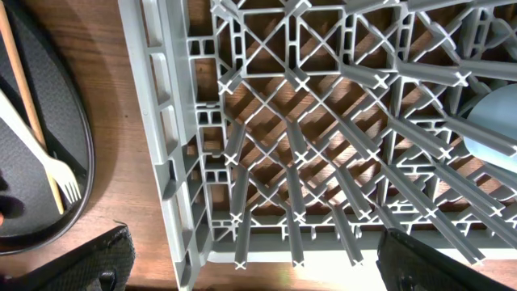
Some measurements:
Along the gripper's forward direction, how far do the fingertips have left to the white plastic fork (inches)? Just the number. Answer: 7.5
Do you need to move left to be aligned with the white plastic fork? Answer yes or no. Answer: Yes.
